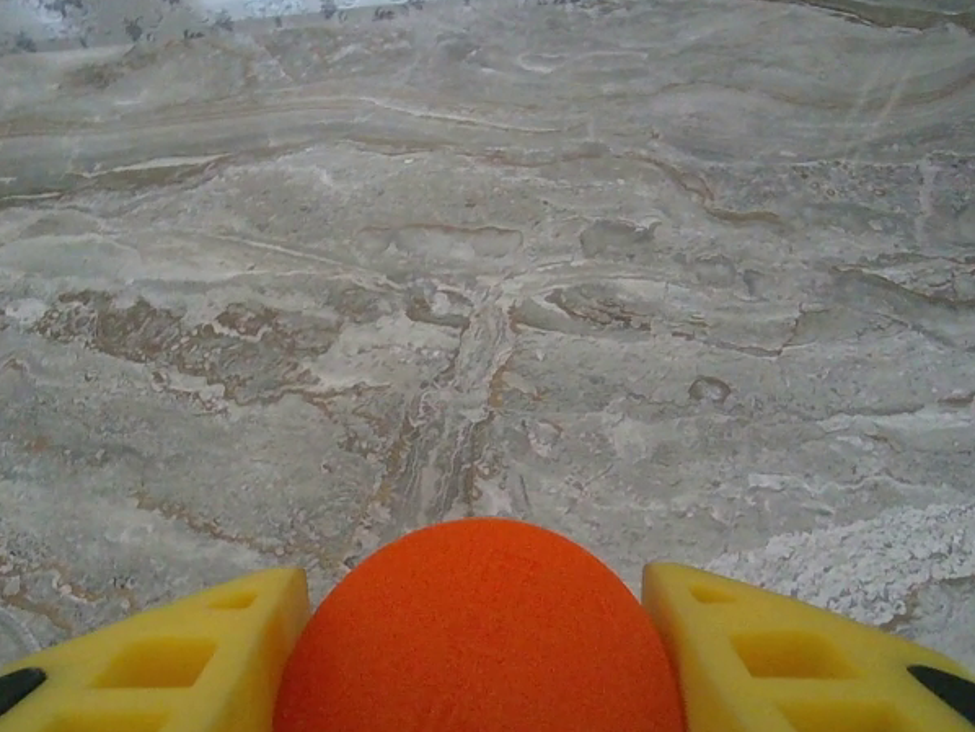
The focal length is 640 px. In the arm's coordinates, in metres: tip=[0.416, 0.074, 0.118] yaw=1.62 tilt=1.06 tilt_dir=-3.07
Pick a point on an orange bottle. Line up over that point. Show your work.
Orange bottle: pixel (480, 644)
Going straight down, the gripper lands at: (472, 602)
Offset right in the image ≈ 0.002 m
Offset up in the image ≈ -0.009 m
Image right, in the arm's axes = (cos(yaw), sin(yaw)) = (cos(1.62), sin(1.62)) = (-0.049, 0.999)
Image up, in the arm's axes = (-sin(yaw), cos(yaw)) = (-0.999, -0.049)
Move = offset right × image right + offset up × image up = 0.002 × (-0.049, 0.999) + (-0.009) × (-0.999, -0.049) = (0.009, 0.002) m
Target = tip + move = (0.416, 0.074) + (0.009, 0.002) = (0.425, 0.076) m
Length of the move = √(0.009² + 0.002²) = 0.009 m
Already lined up (within 0.02 m)? 0.009 < 0.02, so yes
